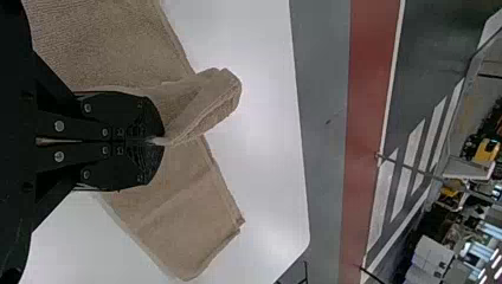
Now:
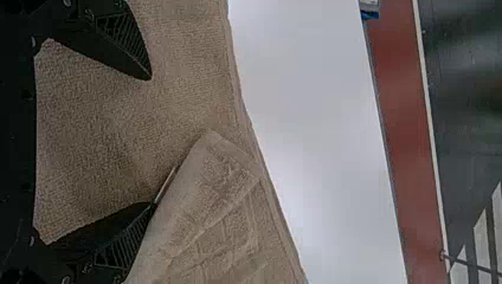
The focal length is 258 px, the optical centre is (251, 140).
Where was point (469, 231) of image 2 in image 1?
[405, 137]
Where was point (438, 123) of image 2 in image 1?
[406, 37]
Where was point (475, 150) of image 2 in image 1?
[433, 67]
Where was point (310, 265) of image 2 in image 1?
[220, 156]
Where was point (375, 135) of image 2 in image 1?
[286, 63]
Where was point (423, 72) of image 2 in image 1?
out of view
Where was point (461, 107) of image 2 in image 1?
[434, 20]
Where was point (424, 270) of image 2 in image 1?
[359, 165]
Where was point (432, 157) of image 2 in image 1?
[391, 71]
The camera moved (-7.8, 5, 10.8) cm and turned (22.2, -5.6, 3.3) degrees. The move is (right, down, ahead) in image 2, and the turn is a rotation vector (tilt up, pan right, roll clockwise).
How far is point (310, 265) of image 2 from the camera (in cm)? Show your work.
Match in image 1: (220, 156)
Lens distortion: small
With the camera's turn undone = (220, 156) rotated by (-22.2, 5.6, -3.3) degrees = (248, 265)
Parallax in x = 248 − 310 = -62 px
Pixels from centre = 248 − 251 = -3 px
Depth = (focal length × move right − pixels from centre × move ahead) / parallax = (258 × (-7.8) − (-3) × 10.8) / (-62) = (-2012.4 − (-32.4)) / (-62) = -1980 / (-62) = 31.9 cm
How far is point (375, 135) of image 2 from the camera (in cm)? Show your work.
Match in image 1: (286, 63)
Lens distortion: small
With the camera's turn undone = (286, 63) rotated by (-22.2, 5.6, -3.3) degrees = (309, 162)
Parallax in x = 309 − 375 = -66 px
Pixels from centre = 309 − 251 = 58 px
Depth = (focal length × move right − pixels from centre × move ahead) / parallax = (258 × (-7.8) − 58 × 10.8) / (-66) = (-2012.4 − 626.4) / (-66) = -2638.8 / (-66) = 40.0 cm
